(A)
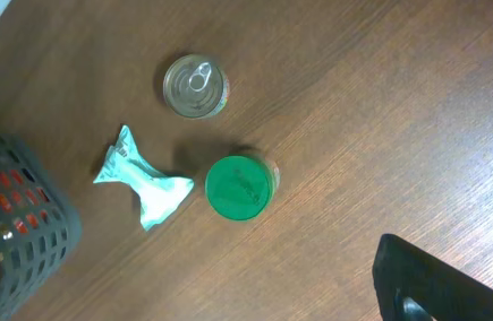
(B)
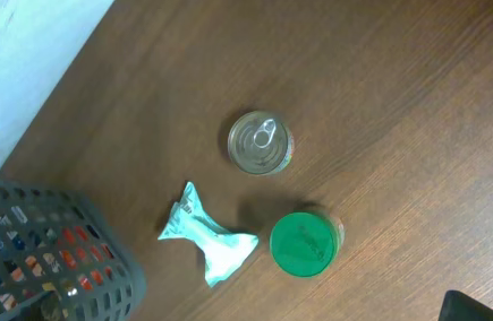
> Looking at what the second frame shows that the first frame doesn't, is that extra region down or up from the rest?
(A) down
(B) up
(B) up
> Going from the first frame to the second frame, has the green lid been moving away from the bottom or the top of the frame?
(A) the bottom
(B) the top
(B) the top
